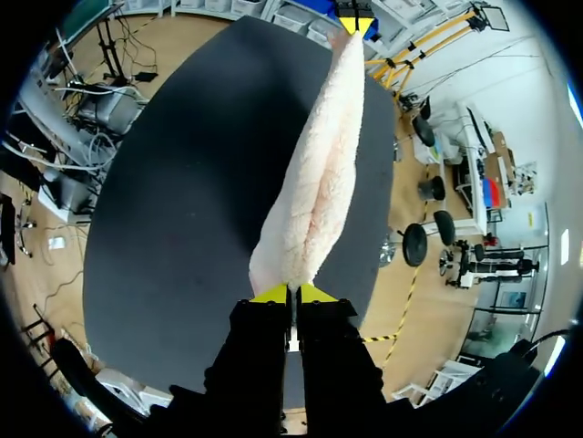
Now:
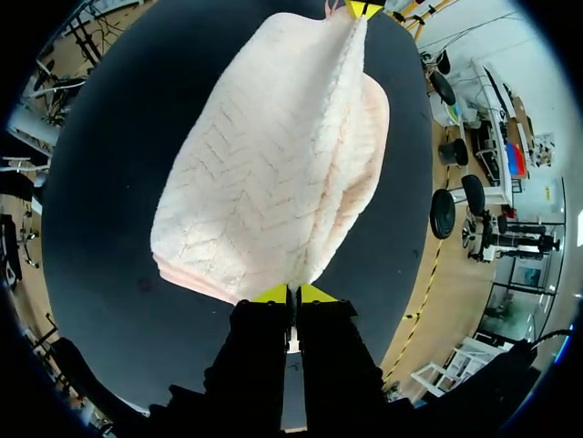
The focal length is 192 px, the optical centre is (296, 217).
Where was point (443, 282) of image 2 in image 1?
[420, 307]
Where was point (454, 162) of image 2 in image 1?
[431, 198]
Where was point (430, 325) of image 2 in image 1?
[408, 347]
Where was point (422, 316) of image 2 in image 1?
[399, 338]
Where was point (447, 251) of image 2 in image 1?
[424, 279]
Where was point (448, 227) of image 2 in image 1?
[419, 256]
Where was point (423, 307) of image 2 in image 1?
[400, 330]
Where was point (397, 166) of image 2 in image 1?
[361, 215]
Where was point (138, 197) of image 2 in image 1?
[202, 225]
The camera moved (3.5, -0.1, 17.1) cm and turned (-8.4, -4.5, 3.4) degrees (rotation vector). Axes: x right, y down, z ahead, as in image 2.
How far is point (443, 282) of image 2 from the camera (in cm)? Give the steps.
In image 1: (420, 307)
Lens distortion: too large to triangulate
Depth: about 140.0 cm
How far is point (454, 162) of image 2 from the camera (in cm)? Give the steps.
In image 1: (431, 198)
Lens distortion: too large to triangulate
Depth: about 119.8 cm
